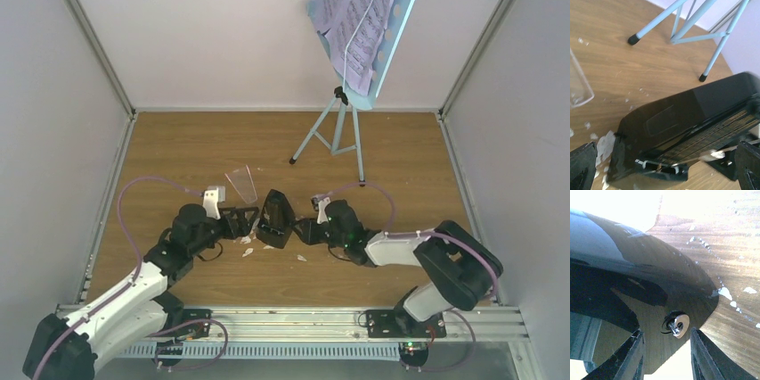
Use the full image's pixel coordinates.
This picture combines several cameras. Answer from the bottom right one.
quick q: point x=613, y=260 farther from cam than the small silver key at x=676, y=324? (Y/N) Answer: N
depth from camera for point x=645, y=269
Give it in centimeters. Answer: 8.0 centimeters
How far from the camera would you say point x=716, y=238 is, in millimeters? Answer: 149 millimeters
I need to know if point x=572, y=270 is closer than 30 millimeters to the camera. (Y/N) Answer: N
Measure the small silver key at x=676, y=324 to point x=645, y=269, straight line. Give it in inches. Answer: 1.8 inches
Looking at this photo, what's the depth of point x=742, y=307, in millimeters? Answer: 117 millimeters
